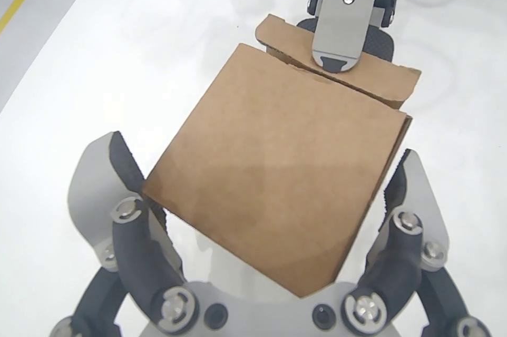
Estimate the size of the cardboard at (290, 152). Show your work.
Actual size ≈ 8.4 cm
Endpoints: (227, 249), (343, 73)
Apparent size = √((343 − 227)² + (249 − 73)²) = 211 px
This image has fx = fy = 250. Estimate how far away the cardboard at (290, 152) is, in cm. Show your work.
Depth = focal length × actual size ÷ apparent size = 250 × 8.4 ÷ 211 = 10.0 cm
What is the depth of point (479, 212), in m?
0.156
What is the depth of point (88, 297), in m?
0.072
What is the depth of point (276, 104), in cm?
10.3
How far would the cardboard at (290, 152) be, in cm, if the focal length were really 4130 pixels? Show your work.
Depth = focal length × actual size ÷ apparent size = 4130 × 8.4 ÷ 211 = 164.4 cm
